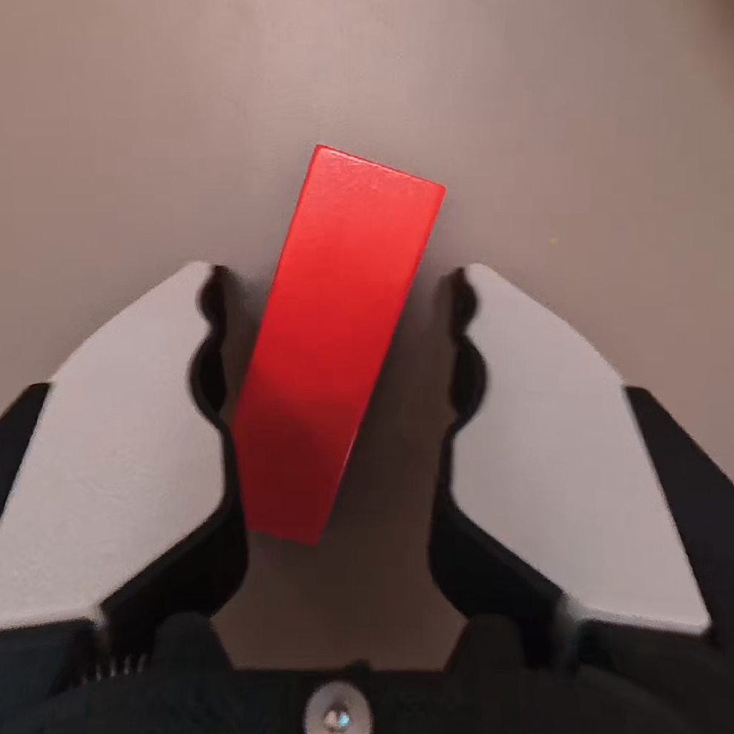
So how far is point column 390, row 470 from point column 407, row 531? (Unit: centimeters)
1.8
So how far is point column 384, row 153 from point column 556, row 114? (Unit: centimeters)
4.1
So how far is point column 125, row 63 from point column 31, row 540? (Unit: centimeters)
10.7
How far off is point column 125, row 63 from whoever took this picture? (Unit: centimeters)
12.6
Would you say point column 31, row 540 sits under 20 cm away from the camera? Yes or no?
Yes
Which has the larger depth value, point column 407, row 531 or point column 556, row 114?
point column 407, row 531
